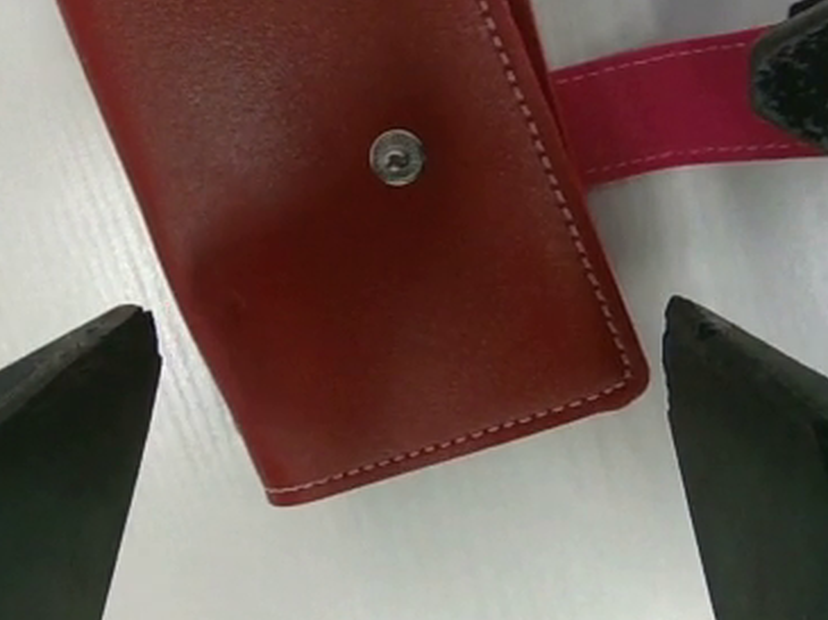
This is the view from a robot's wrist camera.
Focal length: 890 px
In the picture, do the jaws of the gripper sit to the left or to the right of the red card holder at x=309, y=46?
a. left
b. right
b

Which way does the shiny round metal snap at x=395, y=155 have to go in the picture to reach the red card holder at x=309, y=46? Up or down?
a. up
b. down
a

